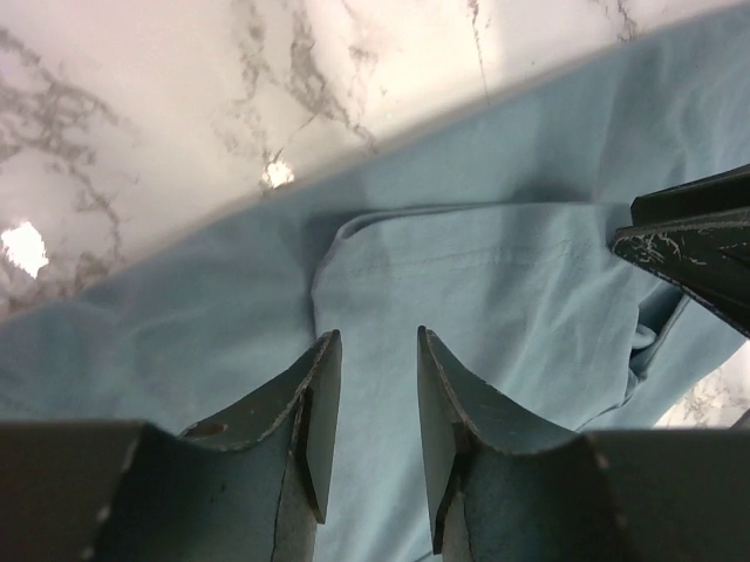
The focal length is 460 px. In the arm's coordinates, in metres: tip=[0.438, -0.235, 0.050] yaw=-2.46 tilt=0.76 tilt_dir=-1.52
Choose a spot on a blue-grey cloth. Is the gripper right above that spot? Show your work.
Blue-grey cloth: at (472, 233)
Where the gripper would land: (343, 316)
Error right in the picture: about 0.059 m
Error up in the picture: about 0.025 m
Picture right, in the arm's axes = (cos(yaw), sin(yaw)) = (cos(-2.46), sin(-2.46)) = (-0.777, -0.630)
Picture up, in the arm's axes = (-sin(yaw), cos(yaw)) = (0.630, -0.777)
Move = error right * picture right + error up * picture up = 0.059 * (-0.777, -0.630) + 0.025 * (0.630, -0.777) = (-0.030, -0.057) m
Target = tip + move = (0.438, -0.235) + (-0.030, -0.057) = (0.408, -0.292) m
Length of the move = sqrt((-0.030)^2 + (-0.057)^2) = 0.064 m
Lined up (within 0.02 m)? 0.064 >= 0.02, so no
